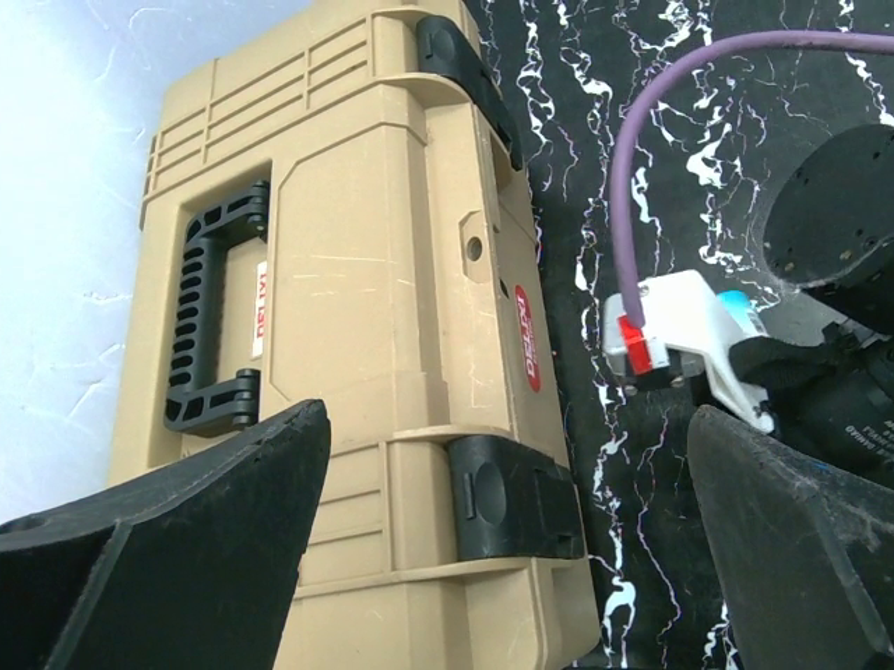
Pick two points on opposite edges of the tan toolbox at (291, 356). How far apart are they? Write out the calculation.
Physical size ≈ 27.0 cm
Opposite edges: (122, 384), (544, 316)
Size in the image = √((544 − 122)² + (384 − 316)²) = 427 px
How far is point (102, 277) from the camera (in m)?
0.387
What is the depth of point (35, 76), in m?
0.369
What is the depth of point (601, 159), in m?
0.517
